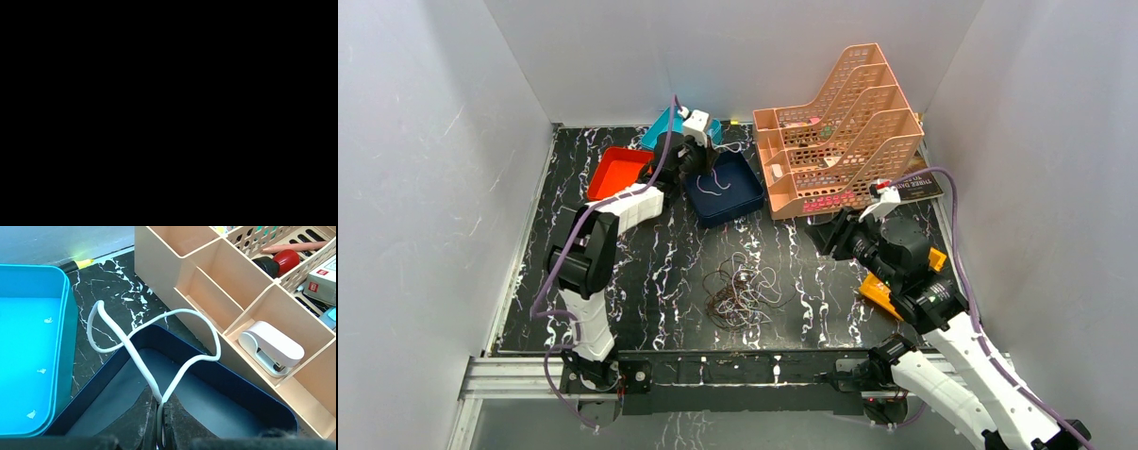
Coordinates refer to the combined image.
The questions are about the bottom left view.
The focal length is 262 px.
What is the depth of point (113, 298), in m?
0.348
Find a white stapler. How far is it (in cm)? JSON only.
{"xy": [271, 344], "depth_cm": 26.8}
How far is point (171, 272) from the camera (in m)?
0.297
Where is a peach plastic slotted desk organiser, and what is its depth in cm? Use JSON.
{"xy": [335, 396], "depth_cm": 28.6}
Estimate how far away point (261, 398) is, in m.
0.255
